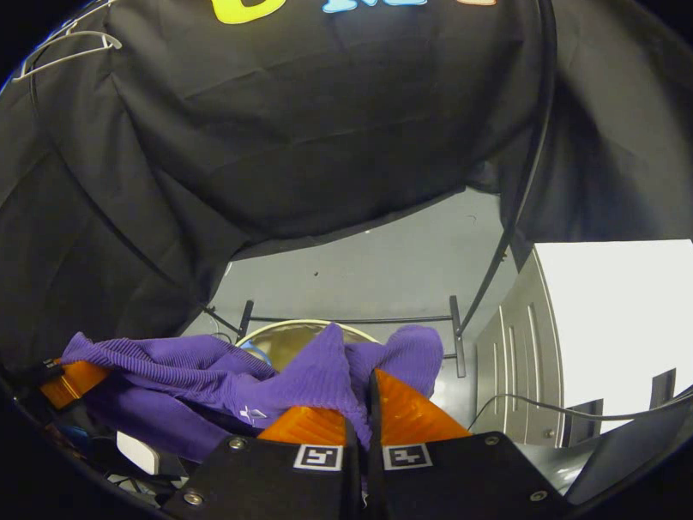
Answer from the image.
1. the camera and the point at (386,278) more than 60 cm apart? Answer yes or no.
Yes
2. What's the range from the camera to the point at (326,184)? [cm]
108.3 cm
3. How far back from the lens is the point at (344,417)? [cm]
9.6 cm
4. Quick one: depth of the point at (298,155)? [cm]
95.5 cm
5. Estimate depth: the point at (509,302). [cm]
50.7 cm
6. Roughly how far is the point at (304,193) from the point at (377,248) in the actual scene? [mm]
425 mm
